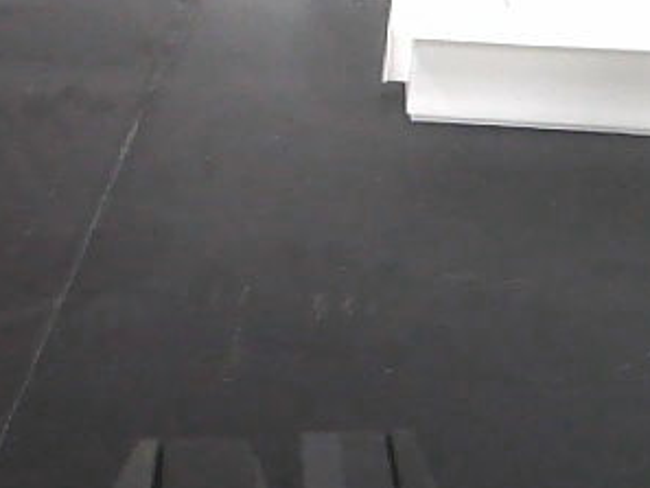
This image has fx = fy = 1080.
Q: So how far away from us is the surface at (384, 112) in this picture (cm)? Leave out the unit.
A: 55.7
Q: Length of the straight line joining the surface at (627, 327) and the surface at (458, 283) (cm)? Leave out the unit.
A: 6.5
Q: Taking depth into account, what's the distance between the surface at (265, 394) and the surface at (447, 215) (cm)? Leave out the unit.
A: 14.5
